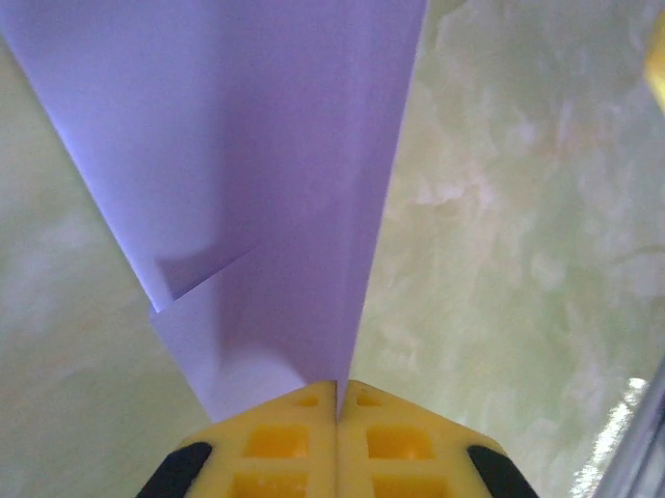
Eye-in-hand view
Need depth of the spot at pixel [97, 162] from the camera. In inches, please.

3.1 in

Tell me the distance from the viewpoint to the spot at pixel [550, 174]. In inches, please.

6.6 in

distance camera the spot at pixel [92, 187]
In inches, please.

3.1 in

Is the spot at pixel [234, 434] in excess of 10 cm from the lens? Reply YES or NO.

NO

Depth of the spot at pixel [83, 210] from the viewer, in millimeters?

77 mm

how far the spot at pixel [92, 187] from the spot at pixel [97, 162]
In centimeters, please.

0.5 cm

